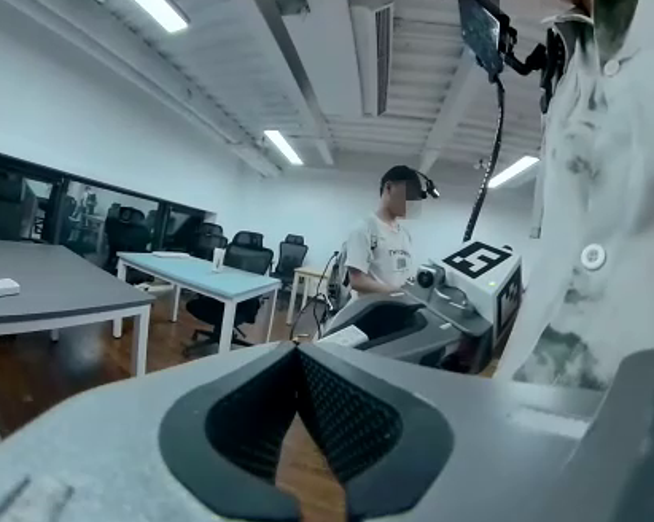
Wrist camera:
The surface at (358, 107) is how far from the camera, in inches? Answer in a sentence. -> From the viewpoint of this photo, the surface at (358, 107) is 85.3 inches away.
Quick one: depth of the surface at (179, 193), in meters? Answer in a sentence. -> Relative to the camera, the surface at (179, 193) sits at a depth of 2.945 meters.
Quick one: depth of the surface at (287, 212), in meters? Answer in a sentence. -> The surface at (287, 212) is at a depth of 4.312 meters.
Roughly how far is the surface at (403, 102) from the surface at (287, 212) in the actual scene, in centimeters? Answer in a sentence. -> The 3D distance between the surface at (403, 102) and the surface at (287, 212) comes to 267.8 centimeters.
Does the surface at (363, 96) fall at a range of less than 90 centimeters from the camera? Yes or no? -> no
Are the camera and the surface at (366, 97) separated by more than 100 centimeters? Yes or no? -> yes
